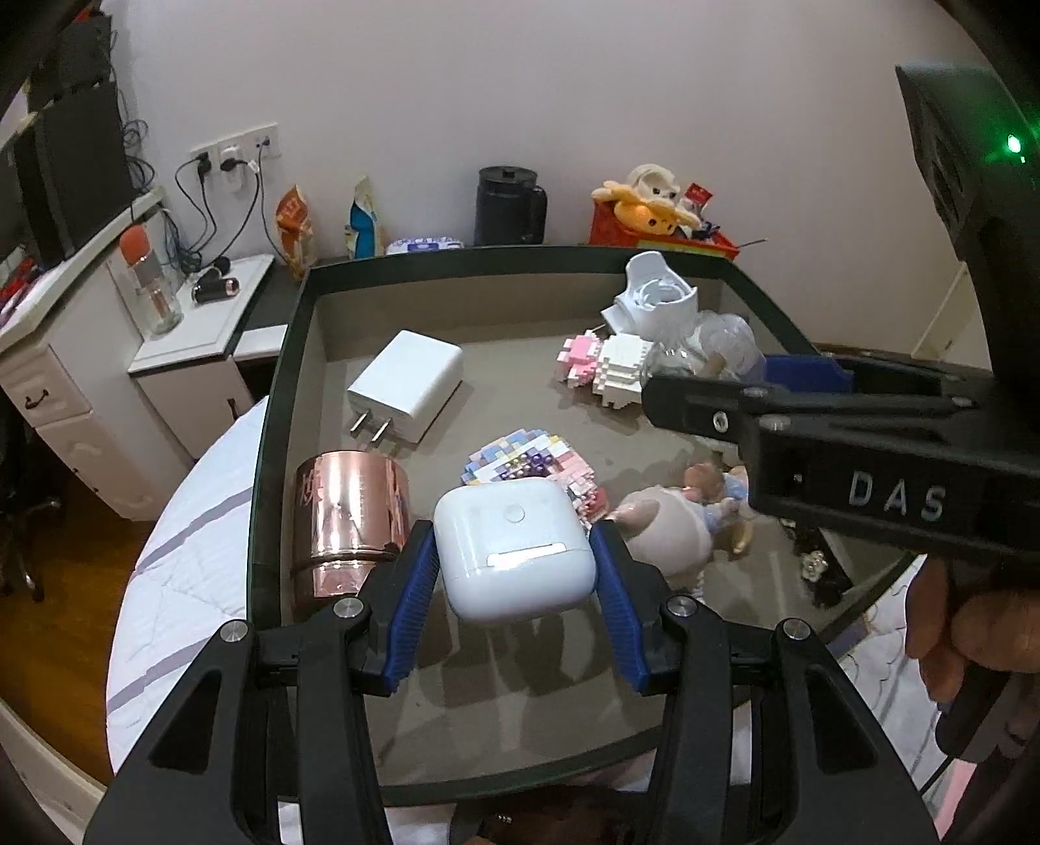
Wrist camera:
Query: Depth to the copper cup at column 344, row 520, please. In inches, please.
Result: Around 5 inches
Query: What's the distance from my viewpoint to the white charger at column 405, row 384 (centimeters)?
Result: Around 18 centimeters
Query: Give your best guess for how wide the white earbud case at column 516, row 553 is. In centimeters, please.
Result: Around 4 centimeters
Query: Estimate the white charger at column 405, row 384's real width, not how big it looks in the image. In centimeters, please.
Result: Around 4 centimeters
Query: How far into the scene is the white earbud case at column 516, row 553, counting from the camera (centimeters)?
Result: Around 10 centimeters
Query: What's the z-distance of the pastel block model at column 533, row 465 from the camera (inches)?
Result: Around 6 inches
